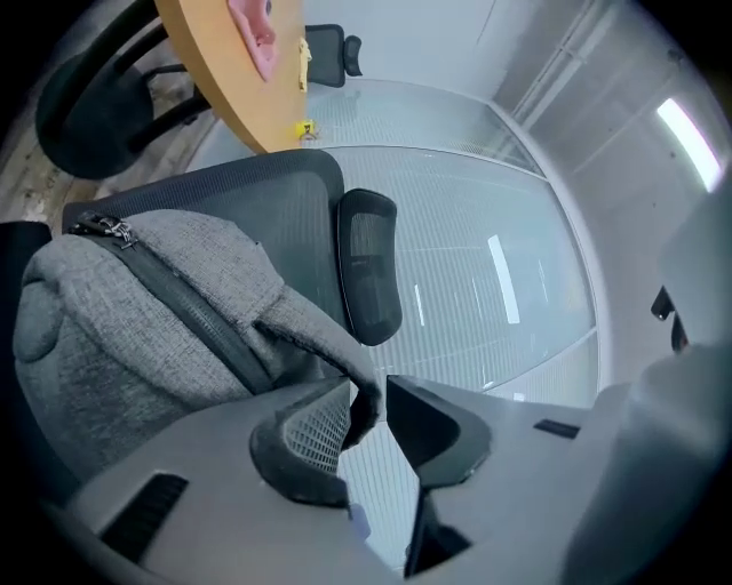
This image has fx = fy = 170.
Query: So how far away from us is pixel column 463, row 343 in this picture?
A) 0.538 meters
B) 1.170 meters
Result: A
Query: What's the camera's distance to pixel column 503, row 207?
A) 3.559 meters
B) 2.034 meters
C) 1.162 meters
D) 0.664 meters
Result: D
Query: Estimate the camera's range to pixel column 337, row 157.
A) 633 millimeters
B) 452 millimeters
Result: A
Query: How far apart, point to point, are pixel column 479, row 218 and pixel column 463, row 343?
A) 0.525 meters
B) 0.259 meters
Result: A
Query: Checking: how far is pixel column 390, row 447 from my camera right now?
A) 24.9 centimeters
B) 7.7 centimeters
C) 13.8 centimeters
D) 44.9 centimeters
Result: D
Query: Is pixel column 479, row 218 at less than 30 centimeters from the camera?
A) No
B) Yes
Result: A
